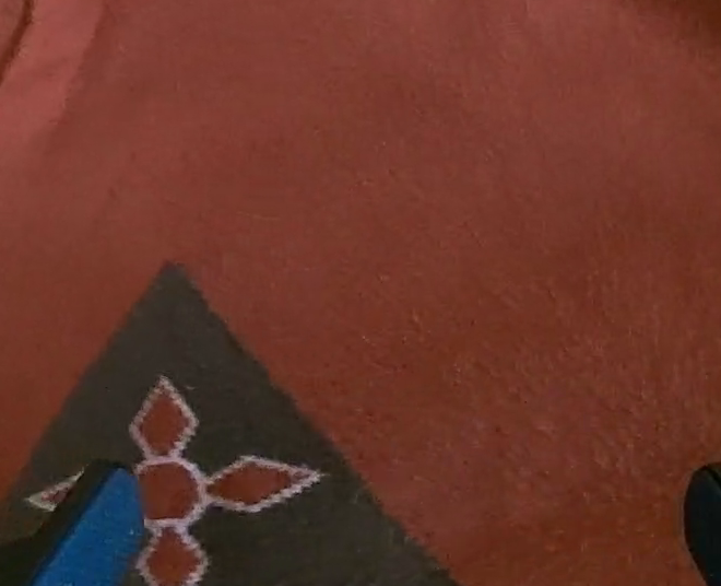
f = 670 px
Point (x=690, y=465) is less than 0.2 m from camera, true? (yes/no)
yes
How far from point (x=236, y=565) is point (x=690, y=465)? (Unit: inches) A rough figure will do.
roughly 4 in
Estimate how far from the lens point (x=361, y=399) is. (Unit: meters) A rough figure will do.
roughly 0.16 m
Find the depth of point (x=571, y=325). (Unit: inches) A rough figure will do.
roughly 6 in
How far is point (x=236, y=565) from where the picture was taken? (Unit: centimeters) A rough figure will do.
roughly 15 cm
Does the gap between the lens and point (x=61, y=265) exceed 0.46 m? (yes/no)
no
